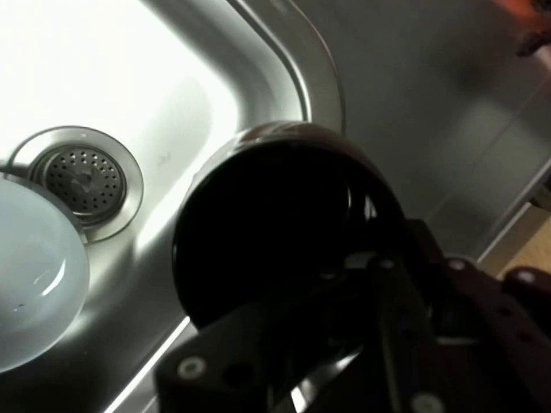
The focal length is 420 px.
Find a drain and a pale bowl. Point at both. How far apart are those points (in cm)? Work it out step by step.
Drain: at (82, 177), depth ≈ 40.8 cm
Pale bowl: at (4, 276), depth ≈ 40.9 cm
Difference across the image ≈ 12.2 cm
Depth difference = 40.9 - 40.8 = 0.1 cm
Straight-line distance = sqrt(difference across the image^2 + depth difference^2) = sqrt(12.2^2 + 0.1^2) = 12.2 cm
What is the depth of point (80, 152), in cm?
40.2
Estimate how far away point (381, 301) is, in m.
0.10
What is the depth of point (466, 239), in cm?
31.1
